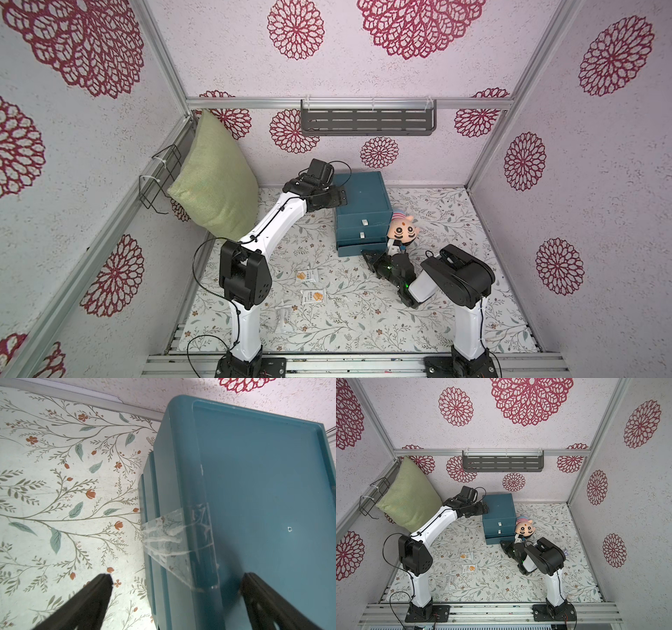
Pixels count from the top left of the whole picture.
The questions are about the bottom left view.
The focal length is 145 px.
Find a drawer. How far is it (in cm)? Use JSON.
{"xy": [263, 483], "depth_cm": 11.8}
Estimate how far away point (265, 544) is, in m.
0.11
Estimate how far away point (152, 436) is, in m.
0.33
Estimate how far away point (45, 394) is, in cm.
27.3
